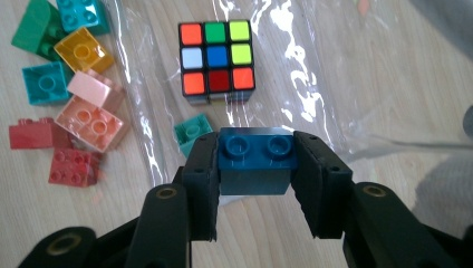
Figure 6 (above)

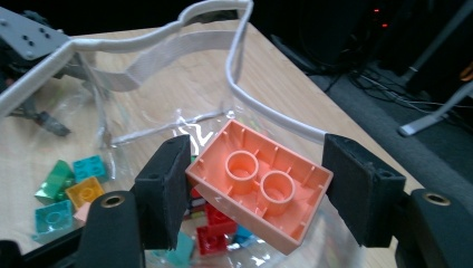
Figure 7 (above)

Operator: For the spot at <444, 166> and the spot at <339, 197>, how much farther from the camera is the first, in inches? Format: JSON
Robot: {"value_in": 50.6}
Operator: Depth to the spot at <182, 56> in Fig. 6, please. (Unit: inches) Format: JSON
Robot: {"value_in": 7.1}
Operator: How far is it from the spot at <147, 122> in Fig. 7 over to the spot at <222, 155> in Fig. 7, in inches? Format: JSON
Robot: {"value_in": 12.5}
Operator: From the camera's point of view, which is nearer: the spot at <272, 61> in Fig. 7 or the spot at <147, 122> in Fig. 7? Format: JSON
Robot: {"value": "spot at <147, 122> in Fig. 7"}
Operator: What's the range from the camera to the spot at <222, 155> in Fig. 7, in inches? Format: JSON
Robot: {"value_in": 3.8}
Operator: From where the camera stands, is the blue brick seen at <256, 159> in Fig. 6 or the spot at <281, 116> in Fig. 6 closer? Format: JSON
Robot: {"value": "blue brick seen at <256, 159> in Fig. 6"}
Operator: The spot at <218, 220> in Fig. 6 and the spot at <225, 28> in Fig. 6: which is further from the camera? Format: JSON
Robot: {"value": "spot at <218, 220> in Fig. 6"}
